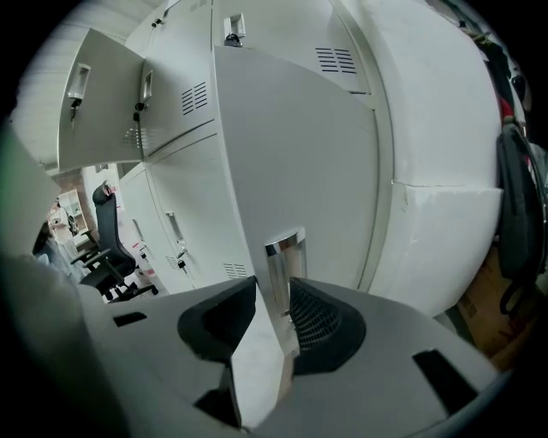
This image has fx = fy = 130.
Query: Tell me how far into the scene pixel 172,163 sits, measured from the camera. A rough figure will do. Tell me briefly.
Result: Approximately 26 centimeters.
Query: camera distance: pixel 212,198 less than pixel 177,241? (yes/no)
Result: Yes
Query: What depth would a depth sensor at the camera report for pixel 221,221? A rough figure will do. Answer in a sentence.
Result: That's 29 centimeters.
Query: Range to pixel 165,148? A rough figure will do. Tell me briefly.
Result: Maybe 25 centimeters.
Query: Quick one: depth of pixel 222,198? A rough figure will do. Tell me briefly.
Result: Close to 27 centimeters.
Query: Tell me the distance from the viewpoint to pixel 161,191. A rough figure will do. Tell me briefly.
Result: 30 centimeters or so.
